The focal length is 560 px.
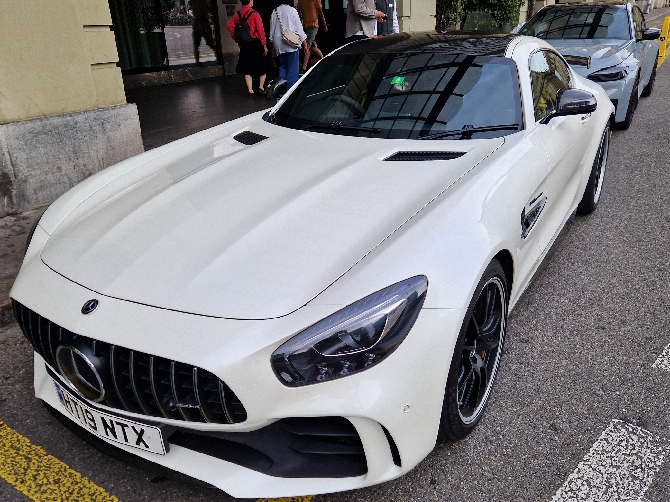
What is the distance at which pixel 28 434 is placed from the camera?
2.32 meters

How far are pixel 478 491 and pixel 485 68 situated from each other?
2093 mm

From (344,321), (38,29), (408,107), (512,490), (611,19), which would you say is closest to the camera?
(344,321)

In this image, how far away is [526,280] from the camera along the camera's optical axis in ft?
8.67

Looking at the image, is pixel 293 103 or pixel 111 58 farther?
pixel 111 58

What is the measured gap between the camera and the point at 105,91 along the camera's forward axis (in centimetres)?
519

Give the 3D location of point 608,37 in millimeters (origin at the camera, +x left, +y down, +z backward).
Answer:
(-3566, -2782, -7268)

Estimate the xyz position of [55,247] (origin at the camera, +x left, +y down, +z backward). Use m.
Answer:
(1.10, -0.01, -2.21)

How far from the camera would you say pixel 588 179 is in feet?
13.3

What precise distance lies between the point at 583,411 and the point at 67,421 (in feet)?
6.73

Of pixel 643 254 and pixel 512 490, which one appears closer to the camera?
pixel 512 490

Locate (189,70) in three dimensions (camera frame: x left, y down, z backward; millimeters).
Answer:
(3096, -3850, -12028)

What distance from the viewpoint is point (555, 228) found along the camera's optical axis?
10.3 ft

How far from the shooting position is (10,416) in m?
2.44

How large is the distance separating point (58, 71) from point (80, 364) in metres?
3.87

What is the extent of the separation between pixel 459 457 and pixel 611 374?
97 centimetres

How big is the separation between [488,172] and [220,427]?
1458 mm

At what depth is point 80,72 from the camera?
4.93 m

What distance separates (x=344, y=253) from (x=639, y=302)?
7.31ft

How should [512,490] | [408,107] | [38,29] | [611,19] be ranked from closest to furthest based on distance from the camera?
[512,490]
[408,107]
[38,29]
[611,19]

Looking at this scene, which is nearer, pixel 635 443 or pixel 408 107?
pixel 635 443

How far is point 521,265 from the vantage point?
2463 mm

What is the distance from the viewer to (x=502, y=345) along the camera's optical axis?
2.40 metres
